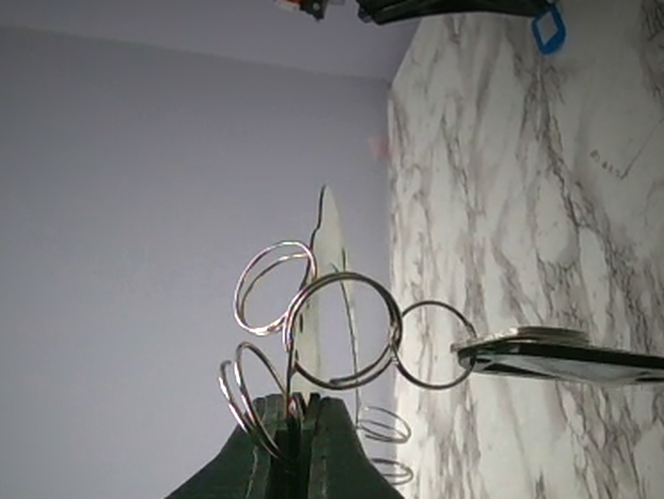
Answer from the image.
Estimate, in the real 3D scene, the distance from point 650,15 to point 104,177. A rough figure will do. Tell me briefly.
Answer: Roughly 25 inches.
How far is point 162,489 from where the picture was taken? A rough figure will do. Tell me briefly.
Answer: Roughly 28 inches.
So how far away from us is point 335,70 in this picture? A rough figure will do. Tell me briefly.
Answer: Depth: 39 inches.
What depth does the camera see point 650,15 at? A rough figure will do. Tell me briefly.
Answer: 16 inches.
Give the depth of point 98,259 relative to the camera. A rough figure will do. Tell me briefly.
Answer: About 32 inches.
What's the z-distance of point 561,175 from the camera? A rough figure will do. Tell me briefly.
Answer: Estimated at 19 inches.
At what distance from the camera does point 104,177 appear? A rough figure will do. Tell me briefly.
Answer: Estimated at 33 inches.
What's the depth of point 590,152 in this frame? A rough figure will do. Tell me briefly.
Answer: Roughly 18 inches.
